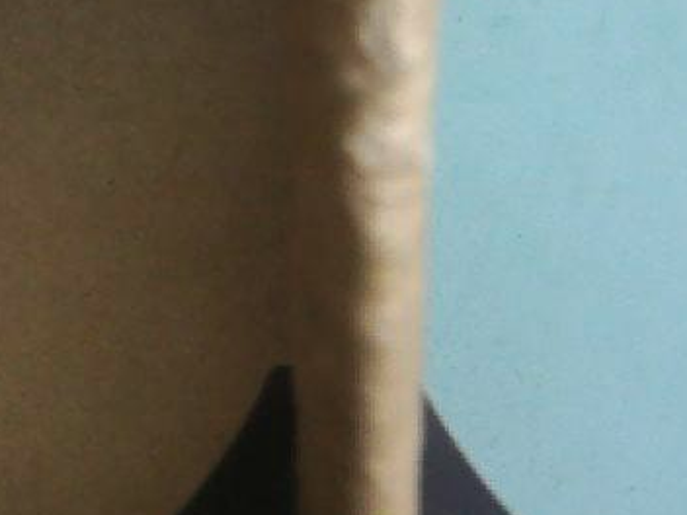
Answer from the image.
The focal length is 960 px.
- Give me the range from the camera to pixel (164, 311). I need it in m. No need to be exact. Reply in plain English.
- From the lens, pixel (164, 311) is about 0.16 metres away.
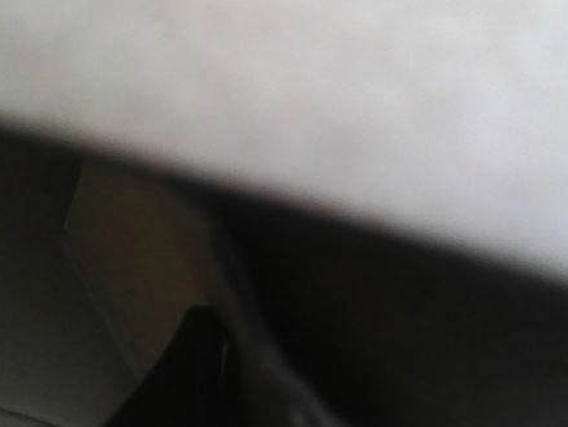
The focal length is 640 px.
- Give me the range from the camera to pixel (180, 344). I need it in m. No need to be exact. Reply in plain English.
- From the lens, pixel (180, 344) is about 0.10 metres away.
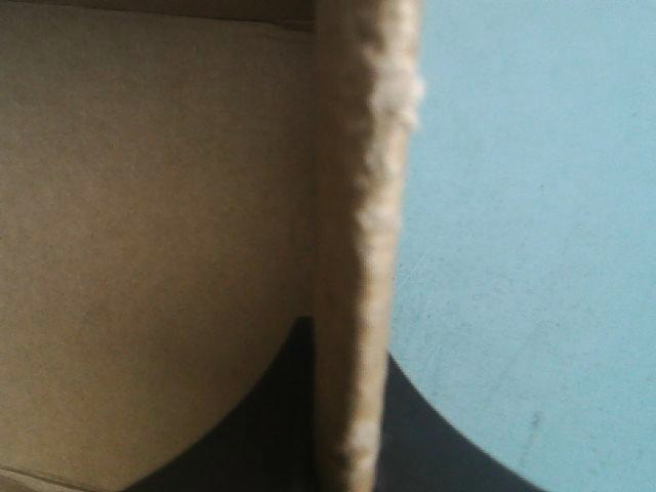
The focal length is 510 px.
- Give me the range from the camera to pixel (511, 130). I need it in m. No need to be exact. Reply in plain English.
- From the lens, pixel (511, 130) is about 0.34 metres away.
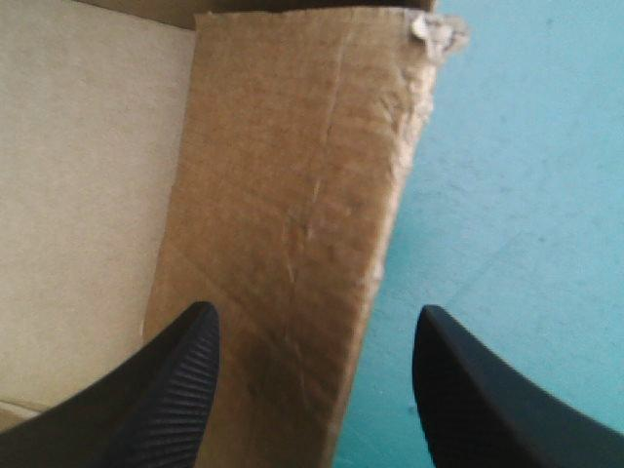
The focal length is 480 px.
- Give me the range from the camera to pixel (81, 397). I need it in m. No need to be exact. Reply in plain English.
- From the lens, pixel (81, 397) is about 0.08 metres away.
